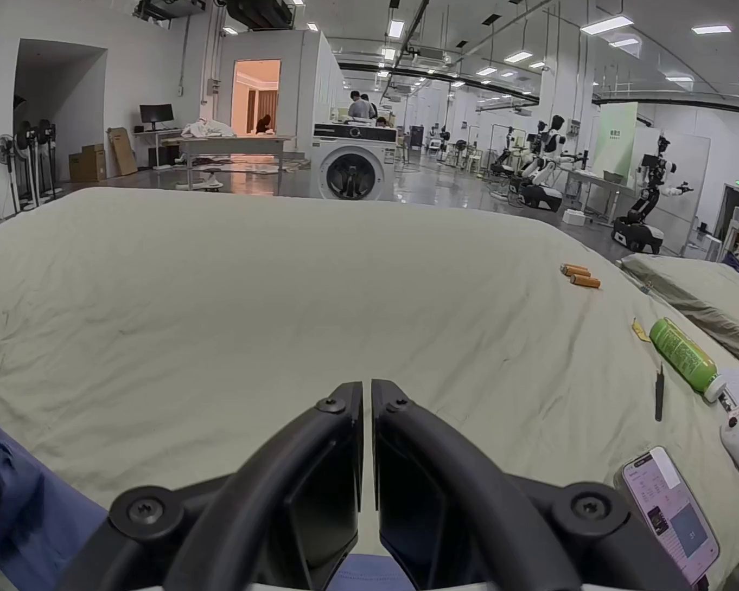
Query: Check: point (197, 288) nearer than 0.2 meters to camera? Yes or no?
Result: no
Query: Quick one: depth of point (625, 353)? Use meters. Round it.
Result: The depth is 0.37 meters.
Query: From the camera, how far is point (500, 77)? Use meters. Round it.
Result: Roughly 6.28 meters from the viewpoint.
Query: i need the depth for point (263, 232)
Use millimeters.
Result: Somewhere near 682 millimeters.
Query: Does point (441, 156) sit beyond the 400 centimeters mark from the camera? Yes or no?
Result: yes
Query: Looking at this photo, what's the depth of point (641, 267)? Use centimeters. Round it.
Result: Estimated at 114 centimeters.
